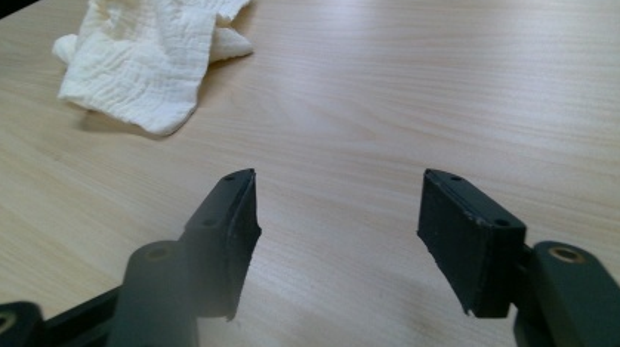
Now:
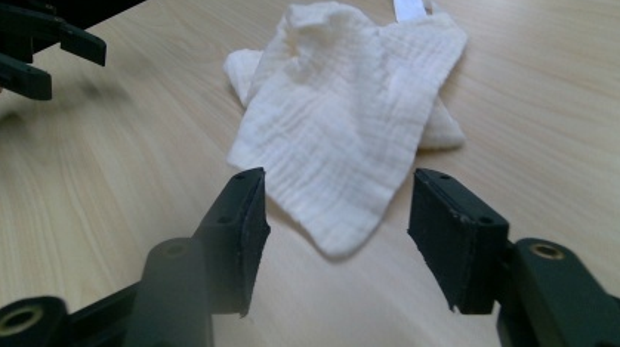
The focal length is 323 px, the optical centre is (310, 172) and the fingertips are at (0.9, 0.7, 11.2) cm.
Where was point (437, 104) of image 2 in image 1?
[223, 24]
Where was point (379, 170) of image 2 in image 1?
[185, 70]
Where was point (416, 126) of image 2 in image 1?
[205, 36]
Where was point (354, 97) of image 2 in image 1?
[159, 34]
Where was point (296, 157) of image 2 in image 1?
[122, 84]
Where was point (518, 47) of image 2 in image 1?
out of view
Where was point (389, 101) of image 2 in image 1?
[182, 23]
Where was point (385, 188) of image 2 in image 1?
[193, 81]
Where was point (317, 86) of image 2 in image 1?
[134, 38]
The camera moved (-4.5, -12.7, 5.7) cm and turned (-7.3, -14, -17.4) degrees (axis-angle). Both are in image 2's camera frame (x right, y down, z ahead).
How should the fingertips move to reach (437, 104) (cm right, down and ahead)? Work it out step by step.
In image 1: (223, 24)
Lens distortion: small
With the camera's turn undone = (223, 24) rotated by (7.3, 14, 17.4) degrees = (356, -34)
Disparity in y = -34 − 104 = -138 px
Pixels from centre = -34 − 172 = -206 px
Depth = (focal length × move down − pixels from centre × move ahead) ÷ disparity = (323 × (-12.7) − (-206) × 5.7) ÷ (-138) = (-4102.1 − (-1174.2)) ÷ (-138) = -2927.9 ÷ (-138) = 21.2 cm
Right of the camera = (x − centre x) × depth ÷ focal length = (437 − 310) × 21.2 ÷ 323 = 8.3 cm
Down from the camera = (y − centre y) × depth ÷ focal length = (104 − 172) × 21.2 ÷ 323 = -4.5 cm
From the fingertips = (right, down, depth) − fingertips = (8.3, -4.5, 21.2) − (0.9, 0.7, 11.2) = (7.4, -5.2, 10.0) cm
Is that point where the fingertips would close? no
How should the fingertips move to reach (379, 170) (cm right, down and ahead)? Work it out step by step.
In image 1: (185, 70)
Lens distortion: small
With the camera's turn undone = (185, 70) rotated by (7.3, 14, 17.4) degrees = (306, 8)
Disparity in y = 8 − 170 = -162 px
Pixels from centre = 8 − 172 = -164 px
Depth = (focal length × move down − pixels from centre × move ahead) ÷ disparity = (323 × (-12.7) − (-164) × 5.7) ÷ (-162) = (-4102.1 − (-934.8)) ÷ (-162) = -3167.3 ÷ (-162) = 19.6 cm
Right of the camera = (x − centre x) × depth ÷ focal length = (379 − 310) × 19.6 ÷ 323 = 4.2 cm
Down from the camera = (y − centre y) × depth ÷ focal length = (170 − 172) × 19.6 ÷ 323 = -0.1 cm
From the fingertips = (right, down, depth) − fingertips = (4.2, -0.1, 19.6) − (0.9, 0.7, 11.2) = (3.3, -0.8, 8.4) cm
Is that point where the fingertips would close? no
